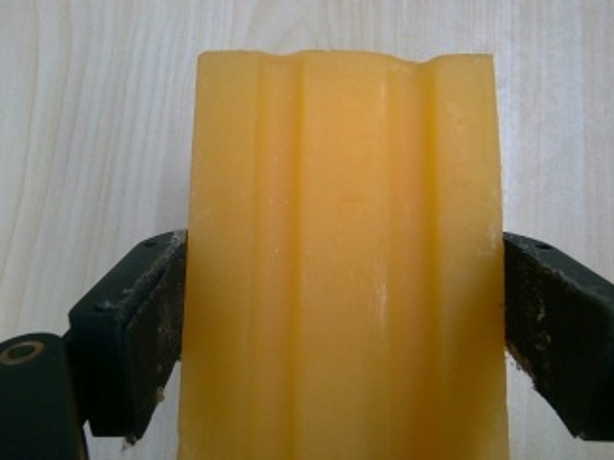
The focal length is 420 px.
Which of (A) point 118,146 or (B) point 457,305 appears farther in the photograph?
(A) point 118,146

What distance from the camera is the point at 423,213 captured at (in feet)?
0.302

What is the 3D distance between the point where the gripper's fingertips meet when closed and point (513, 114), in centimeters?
12.7

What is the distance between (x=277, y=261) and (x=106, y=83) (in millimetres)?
151

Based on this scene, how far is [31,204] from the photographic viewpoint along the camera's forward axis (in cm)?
18.2

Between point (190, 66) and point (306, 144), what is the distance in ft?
0.397

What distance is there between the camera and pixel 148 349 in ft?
0.236

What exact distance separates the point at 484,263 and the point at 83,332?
0.234 feet

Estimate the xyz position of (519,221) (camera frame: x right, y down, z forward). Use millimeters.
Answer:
(92, -4, 182)

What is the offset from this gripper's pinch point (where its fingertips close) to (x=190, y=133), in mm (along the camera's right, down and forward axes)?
(-62, -50, 74)

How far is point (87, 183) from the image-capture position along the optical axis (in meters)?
0.184

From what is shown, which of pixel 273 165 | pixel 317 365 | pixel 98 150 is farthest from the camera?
pixel 98 150

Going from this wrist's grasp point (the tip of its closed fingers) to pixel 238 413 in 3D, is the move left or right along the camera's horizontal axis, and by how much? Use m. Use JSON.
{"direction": "left", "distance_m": 0.024}

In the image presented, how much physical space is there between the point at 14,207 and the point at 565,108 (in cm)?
25.2

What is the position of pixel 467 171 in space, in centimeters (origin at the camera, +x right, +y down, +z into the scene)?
(3.6, -1.3, 9.3)

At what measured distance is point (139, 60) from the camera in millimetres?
191

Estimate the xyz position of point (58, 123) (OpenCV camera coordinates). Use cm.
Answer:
(-11.4, -4.9, 18.7)

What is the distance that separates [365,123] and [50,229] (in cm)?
15.3

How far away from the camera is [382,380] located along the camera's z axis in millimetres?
76

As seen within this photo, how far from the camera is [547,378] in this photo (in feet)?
0.256

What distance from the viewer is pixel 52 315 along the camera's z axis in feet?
0.578

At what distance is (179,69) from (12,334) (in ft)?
0.452

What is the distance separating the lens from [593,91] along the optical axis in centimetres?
18.9

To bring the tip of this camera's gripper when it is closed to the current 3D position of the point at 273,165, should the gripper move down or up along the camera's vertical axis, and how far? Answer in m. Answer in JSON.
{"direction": "up", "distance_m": 0.022}

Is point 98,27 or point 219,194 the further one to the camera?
point 98,27

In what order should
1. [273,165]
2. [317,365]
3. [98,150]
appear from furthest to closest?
[98,150] > [273,165] > [317,365]
